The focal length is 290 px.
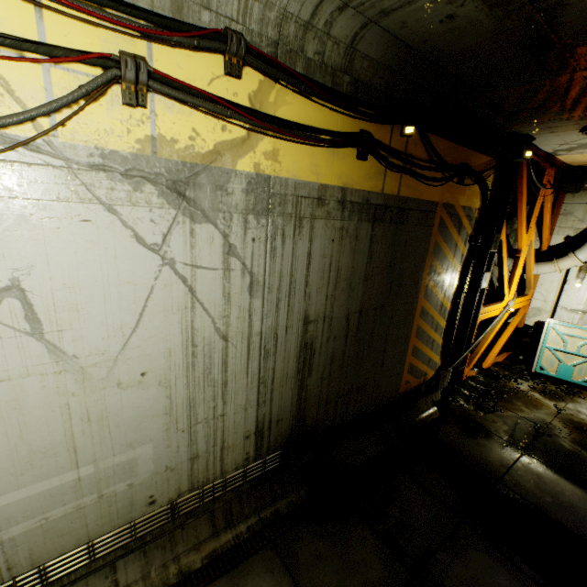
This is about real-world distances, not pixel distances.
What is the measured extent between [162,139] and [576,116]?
7517mm

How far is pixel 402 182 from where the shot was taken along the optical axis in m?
5.09

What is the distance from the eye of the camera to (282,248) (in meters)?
4.01

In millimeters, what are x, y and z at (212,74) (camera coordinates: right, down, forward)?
(-820, -2210, 2965)

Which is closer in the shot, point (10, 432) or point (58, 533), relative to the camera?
point (10, 432)

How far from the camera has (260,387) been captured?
14.6ft

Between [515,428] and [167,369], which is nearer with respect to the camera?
[167,369]

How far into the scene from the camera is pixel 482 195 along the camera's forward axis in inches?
266

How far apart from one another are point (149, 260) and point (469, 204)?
670 centimetres

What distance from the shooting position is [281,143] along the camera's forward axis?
141 inches

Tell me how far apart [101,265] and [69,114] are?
4.22 feet

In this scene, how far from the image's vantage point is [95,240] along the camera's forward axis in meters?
2.78

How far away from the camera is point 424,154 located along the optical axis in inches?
206

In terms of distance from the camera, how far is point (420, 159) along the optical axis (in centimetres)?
520

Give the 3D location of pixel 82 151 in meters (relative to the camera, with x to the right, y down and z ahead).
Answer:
(-1.83, -1.23, 2.55)

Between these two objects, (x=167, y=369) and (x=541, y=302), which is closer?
(x=167, y=369)

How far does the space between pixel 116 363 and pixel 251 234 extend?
6.94 ft

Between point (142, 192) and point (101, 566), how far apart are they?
4.64 meters

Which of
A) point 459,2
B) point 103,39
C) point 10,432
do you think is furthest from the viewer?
point 459,2

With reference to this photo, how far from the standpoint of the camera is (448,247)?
6566 mm

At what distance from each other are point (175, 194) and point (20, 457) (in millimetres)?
3028

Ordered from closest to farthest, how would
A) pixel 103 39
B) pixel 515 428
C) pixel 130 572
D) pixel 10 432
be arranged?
pixel 103 39 < pixel 10 432 < pixel 130 572 < pixel 515 428

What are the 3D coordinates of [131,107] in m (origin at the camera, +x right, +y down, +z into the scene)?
(-1.47, -1.68, 2.66)
